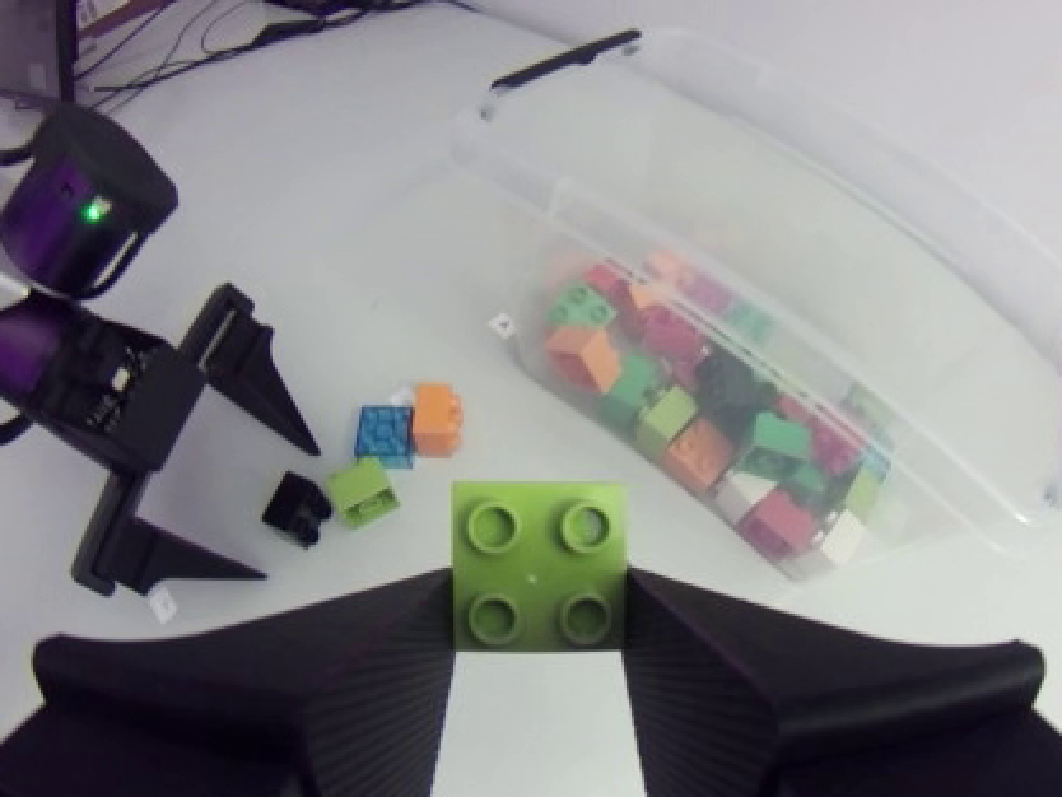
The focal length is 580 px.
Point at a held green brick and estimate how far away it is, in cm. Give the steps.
Location: (548, 561)
Opposite edges: (452, 566), (627, 566)
Size in the image = 627 - 452 = 175 px
Real size: about 3.0 cm
Distance from the camera = focal length * real size / size in the image = 580 * 3.0 / 175 = 9.9 cm
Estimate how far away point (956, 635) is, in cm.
28.8
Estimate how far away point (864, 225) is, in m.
0.28
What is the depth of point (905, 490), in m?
0.18
